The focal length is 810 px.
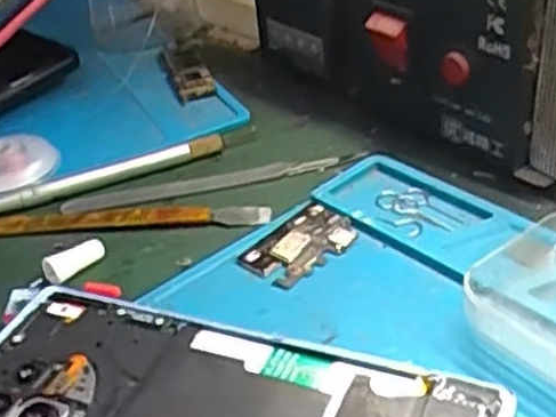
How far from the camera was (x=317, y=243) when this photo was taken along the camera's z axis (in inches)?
11.84

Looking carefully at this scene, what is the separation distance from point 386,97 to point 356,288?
0.11 m

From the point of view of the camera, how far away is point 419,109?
0.34 metres

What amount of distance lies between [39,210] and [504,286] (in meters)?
0.20

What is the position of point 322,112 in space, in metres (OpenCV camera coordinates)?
(0.021, -0.045, 0.379)

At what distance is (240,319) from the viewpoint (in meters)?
0.27

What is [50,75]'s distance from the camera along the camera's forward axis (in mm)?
421

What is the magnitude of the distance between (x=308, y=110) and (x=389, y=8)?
2.92 inches

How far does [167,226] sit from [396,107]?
0.11 meters

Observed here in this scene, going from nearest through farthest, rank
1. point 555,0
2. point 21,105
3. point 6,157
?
point 555,0, point 6,157, point 21,105

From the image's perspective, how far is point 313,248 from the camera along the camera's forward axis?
0.980 ft

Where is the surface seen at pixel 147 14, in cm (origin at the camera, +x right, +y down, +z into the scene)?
(-7.8, -11.6, 48.9)

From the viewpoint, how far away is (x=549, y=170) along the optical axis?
0.31 m

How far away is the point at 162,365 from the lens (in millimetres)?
251

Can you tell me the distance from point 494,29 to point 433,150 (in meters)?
0.07

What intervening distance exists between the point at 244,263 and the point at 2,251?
10.5 cm

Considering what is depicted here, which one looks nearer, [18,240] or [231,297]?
[231,297]

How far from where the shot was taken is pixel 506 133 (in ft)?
1.02

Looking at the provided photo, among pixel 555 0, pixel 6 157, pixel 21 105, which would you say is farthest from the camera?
pixel 21 105

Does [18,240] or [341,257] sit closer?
[341,257]

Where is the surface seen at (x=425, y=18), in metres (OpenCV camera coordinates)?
(0.056, -0.073, 0.309)

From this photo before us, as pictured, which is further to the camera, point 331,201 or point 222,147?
point 222,147

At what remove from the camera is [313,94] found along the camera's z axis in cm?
37.8
